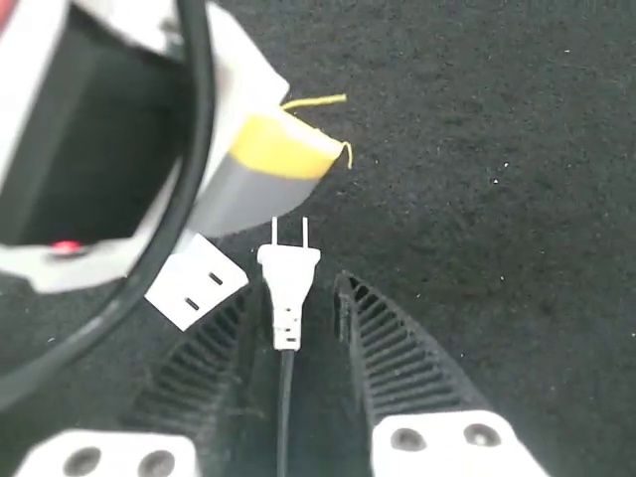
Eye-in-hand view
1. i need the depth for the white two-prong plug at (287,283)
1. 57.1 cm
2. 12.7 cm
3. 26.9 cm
2.
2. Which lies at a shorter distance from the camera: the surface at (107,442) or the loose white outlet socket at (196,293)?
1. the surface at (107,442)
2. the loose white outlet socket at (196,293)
1.
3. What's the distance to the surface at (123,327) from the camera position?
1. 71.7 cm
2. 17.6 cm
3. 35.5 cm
2.
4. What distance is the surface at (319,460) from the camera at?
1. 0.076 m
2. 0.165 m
2.
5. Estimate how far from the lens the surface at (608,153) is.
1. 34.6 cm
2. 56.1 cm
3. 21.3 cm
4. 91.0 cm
3.
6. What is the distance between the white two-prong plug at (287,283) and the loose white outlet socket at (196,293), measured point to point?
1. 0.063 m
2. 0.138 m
1.
